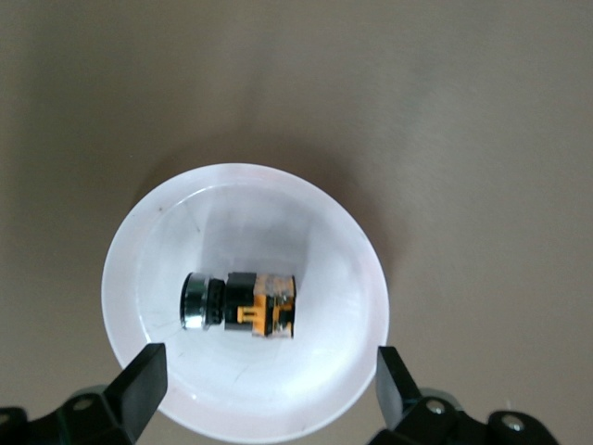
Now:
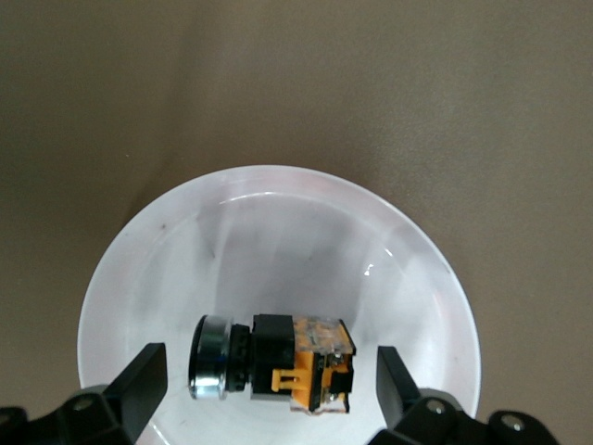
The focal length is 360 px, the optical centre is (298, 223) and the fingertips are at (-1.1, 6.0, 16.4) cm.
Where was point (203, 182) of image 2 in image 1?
[188, 175]
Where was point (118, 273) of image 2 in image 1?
[128, 244]
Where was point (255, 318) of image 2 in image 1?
[229, 275]
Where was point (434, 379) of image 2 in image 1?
[361, 317]
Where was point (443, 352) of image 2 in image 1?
[366, 296]
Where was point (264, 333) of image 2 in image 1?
[233, 284]
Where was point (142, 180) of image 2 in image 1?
[143, 174]
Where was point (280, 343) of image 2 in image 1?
[243, 290]
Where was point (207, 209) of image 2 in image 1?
[192, 195]
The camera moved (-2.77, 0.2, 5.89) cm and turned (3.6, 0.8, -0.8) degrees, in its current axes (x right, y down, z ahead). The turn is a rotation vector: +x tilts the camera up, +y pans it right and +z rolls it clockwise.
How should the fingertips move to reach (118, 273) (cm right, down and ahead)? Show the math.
Match in image 1: (128, 244)
Lens distortion: small
With the camera's turn undone = (128, 244) rotated by (-3.6, -0.8, 0.8) degrees = (120, 265)
Shift in y = 265 - 273 = -8 px, too small to triangulate
Depth by eye ~ 17.3 cm
Right of the camera ~ -8.8 cm
Down from the camera ~ 2.4 cm
From the fingertips = (right, down, depth) - fingertips = (-8.8, 2.4, 17.3) - (-1.1, 6.0, 16.4) = (-7.7, -3.6, 0.9) cm
Between the fingers? no
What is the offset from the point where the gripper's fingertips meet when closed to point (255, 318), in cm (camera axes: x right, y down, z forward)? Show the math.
Match in image 1: (229, 275)
Lens distortion: small
With the camera's turn undone = (229, 275) rotated by (-3.6, -0.8, 0.8) degrees = (222, 297)
Shift in x = 222 - 255 = -33 px
Pixels from centre = 222 - 298 = -76 px
Depth = (focal length * move right - pixels from centre * move ahead) / shift = (360 * (-2.77) - (-76) * 5.89) / (-33) = (-997.2 - (-447.64)) / (-33) = -549.56 / (-33) = 16.7 cm
Right of the camera = (x - centre x) * depth / focal length = (255 - 298) * 16.7 / 360 = -2.0 cm
Down from the camera = (y - centre y) * depth / focal length = (318 - 223) * 16.7 / 360 = 4.4 cm
From the fingertips = (right, down, depth) - fingertips = (-2.0, 4.4, 16.7) - (-1.1, 6.0, 16.4) = (-0.9, -1.6, 0.3) cm
Between the fingers? maybe
